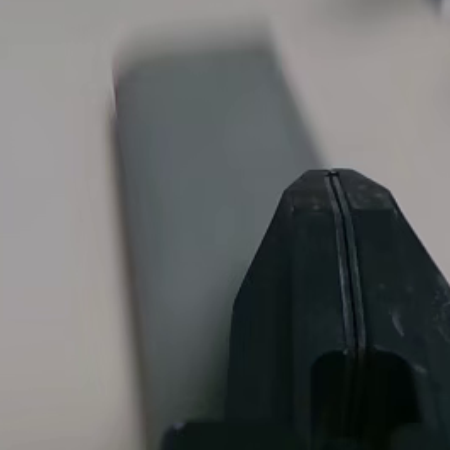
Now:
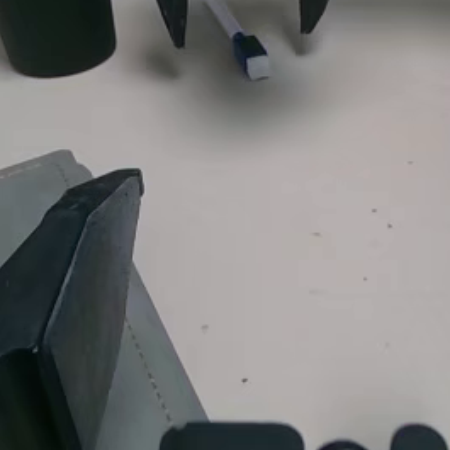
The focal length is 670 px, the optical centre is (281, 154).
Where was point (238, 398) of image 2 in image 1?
hidden
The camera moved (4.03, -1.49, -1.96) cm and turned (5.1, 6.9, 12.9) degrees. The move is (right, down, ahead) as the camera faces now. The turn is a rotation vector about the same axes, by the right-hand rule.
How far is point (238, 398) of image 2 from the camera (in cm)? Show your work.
In image 1: hidden, so can't triangulate
Depth by eye ≈ 19.6 cm
